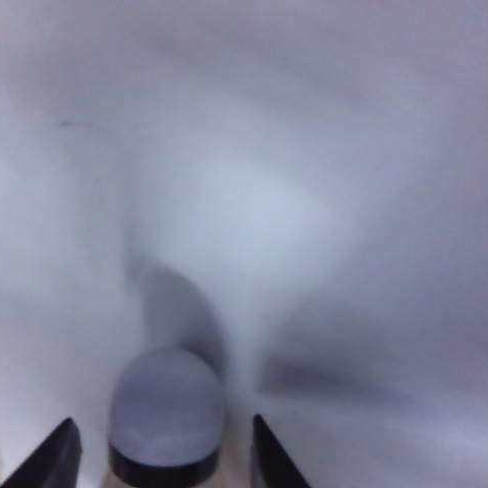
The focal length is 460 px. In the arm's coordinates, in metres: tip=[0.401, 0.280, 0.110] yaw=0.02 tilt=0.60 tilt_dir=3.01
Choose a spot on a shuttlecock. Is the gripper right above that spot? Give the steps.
Shuttlecock: pixel (166, 431)
Spot straight below the gripper: (167, 422)
Error right in the image: about 0.001 m
Error up in the image: about 0.000 m
Image right, in the arm's axes = (cos(yaw), sin(yaw)) = (cos(0.02), sin(0.02)) = (1.000, 0.020)
Image up, in the arm's axes = (-sin(yaw), cos(yaw)) = (-0.020, 1.000)
Move = error right * image right + error up * image up = 0.001 * (1.000, 0.020) + 0.000 * (-0.020, 1.000) = (0.001, 0.000) m
Goal = tip + move = (0.401, 0.280) + (0.001, 0.000) = (0.402, 0.280) m
Length of the move = sqrt(0.001^2 + 0.000^2) = 0.001 m
Lined up (within 0.02 m)? 0.001 < 0.02, so yes
